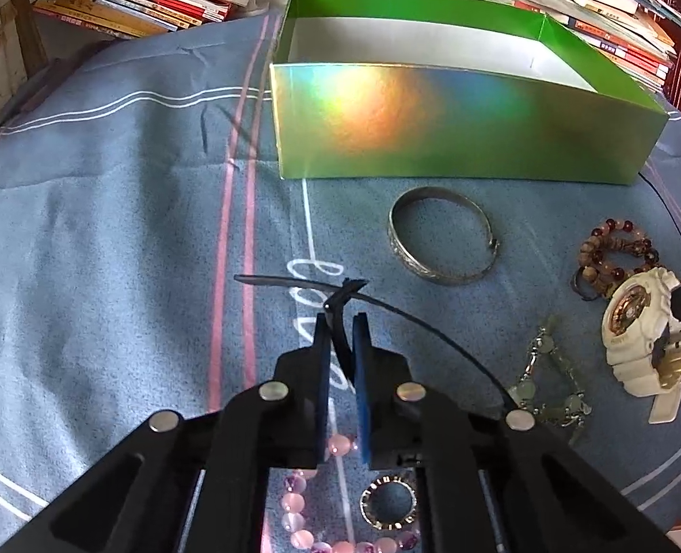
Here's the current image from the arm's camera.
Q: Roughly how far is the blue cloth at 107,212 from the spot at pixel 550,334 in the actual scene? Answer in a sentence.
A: That's roughly 10.1 inches.
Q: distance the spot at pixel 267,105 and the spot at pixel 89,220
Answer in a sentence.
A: My estimate is 6.2 inches.
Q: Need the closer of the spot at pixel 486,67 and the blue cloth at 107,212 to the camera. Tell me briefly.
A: the blue cloth at 107,212
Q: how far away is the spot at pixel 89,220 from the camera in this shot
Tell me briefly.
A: About 7.1 inches.
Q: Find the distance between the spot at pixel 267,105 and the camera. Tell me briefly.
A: Roughly 9.7 inches from the viewpoint.
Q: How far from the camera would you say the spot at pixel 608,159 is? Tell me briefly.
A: Close to 7.4 inches.
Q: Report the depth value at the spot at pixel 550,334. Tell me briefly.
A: Maybe 5.9 inches.
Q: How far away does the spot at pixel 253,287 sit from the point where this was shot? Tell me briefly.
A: Around 6.3 inches.
